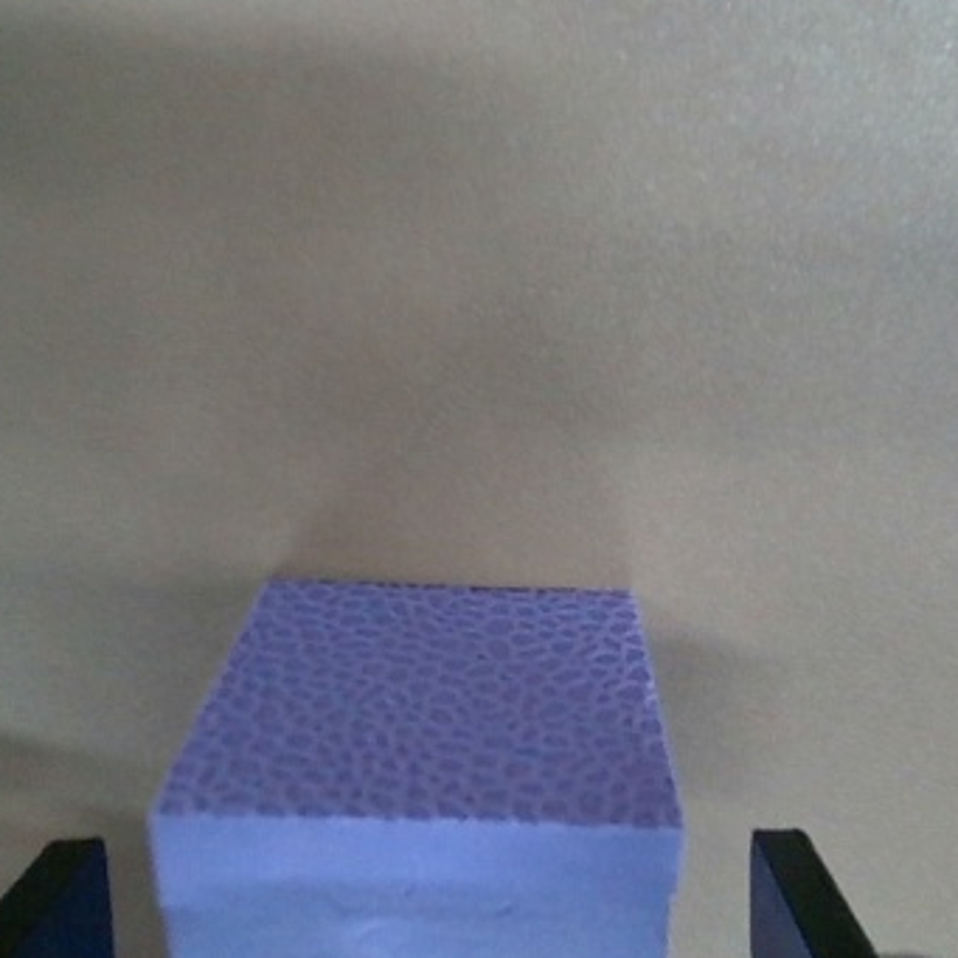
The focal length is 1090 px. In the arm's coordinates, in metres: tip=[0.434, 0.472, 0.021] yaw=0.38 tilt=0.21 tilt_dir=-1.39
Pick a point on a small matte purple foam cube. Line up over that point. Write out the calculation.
Small matte purple foam cube: pixel (417, 861)
Spot straight below the gripper: (432, 852)
Error right in the picture ≈ 0.003 m
Error up in the picture ≈ 0.028 m
Picture right, in the arm's axes = (cos(yaw), sin(yaw)) = (cos(0.38), sin(0.38)) = (0.929, 0.371)
Picture up, in the arm's axes = (-sin(yaw), cos(yaw)) = (-0.371, 0.929)
Move = error right · picture right + error up · picture up = 0.003 · (0.929, 0.371) + 0.028 · (-0.371, 0.929) = (-0.008, 0.027) m
Target = tip + move = (0.434, 0.472) + (-0.008, 0.027) = (0.426, 0.499) m
Length of the move = √((-0.008)² + 0.027²) = 0.028 m
Lined up before the move (within 0.02 m)? 0.028 ≥ 0.02, so no
